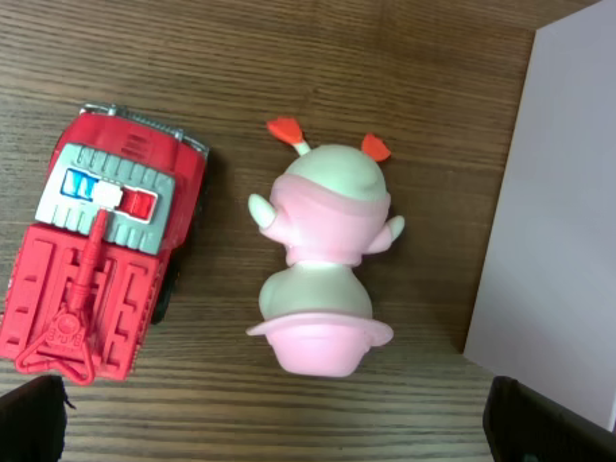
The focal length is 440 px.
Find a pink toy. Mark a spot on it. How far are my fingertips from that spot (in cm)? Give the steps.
Where the fingertips would meet: at (274, 398), depth ~ 9.5 cm
Pink toy: at (324, 213), depth ~ 18.6 cm
Ahead = object depth - fingertip depth = 18.6 - 9.5 = 9.1 cm
Right of the fingertips ~ 2.0 cm
Down from the fingertips ~ -4.6 cm
Straight-line distance = sqrt(ahead**2 + right**2 + down**2) = sqrt(9.1**2 + 2.0**2 + (-4.6)**2) = 10.4 cm
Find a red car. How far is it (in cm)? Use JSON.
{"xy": [90, 284], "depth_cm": 14.4}
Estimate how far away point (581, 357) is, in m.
0.182
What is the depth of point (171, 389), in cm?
22.5
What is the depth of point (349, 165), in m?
0.187
